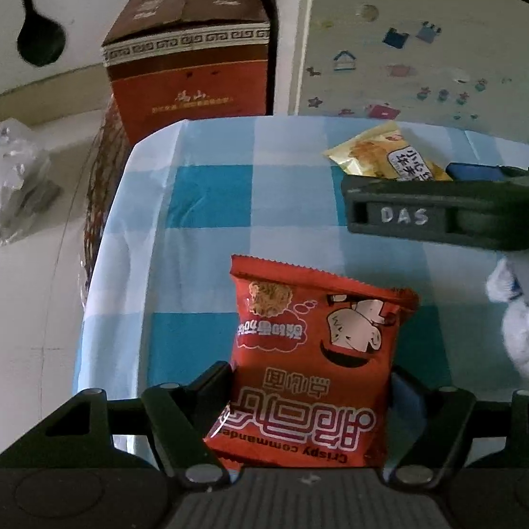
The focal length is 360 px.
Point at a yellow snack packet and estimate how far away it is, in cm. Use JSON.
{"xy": [380, 152], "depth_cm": 22.8}
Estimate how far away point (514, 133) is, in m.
0.284
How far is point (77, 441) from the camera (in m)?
0.063
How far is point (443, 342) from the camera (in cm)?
19.0
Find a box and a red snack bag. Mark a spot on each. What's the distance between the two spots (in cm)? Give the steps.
Box: at (186, 46), depth ≈ 33.0 cm
Red snack bag: at (314, 348), depth ≈ 13.4 cm
Difference across the image ≈ 34.0 cm
Depth difference = 33.0 - 13.4 = 19.6 cm
Straight-line distance = √(difference across the image² + depth difference²) = √(34.0² + 19.6²) = 39.2 cm
